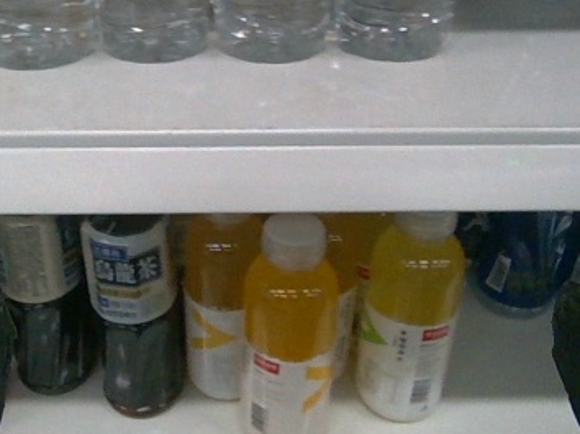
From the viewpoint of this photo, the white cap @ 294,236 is 41.0 cm away.
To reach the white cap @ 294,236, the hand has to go right.
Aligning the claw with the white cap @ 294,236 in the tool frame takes 4.0 cm to the right and 17.0 cm down.
